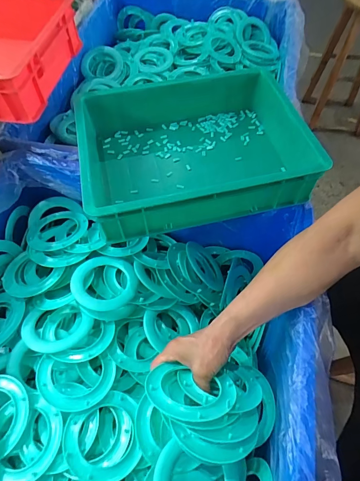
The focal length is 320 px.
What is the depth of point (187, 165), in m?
0.490
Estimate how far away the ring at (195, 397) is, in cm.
38.9
